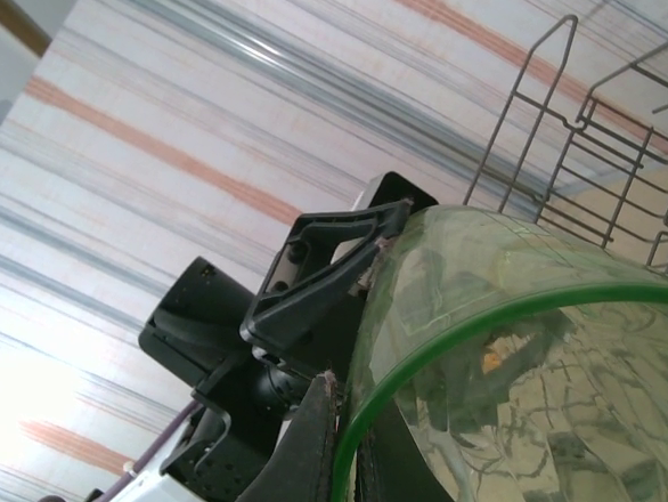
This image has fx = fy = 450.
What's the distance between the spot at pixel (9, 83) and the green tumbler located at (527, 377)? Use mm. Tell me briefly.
Close to 1102mm.
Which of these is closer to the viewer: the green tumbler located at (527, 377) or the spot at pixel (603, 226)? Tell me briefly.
The green tumbler located at (527, 377), I think.
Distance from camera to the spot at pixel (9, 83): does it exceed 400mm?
Yes
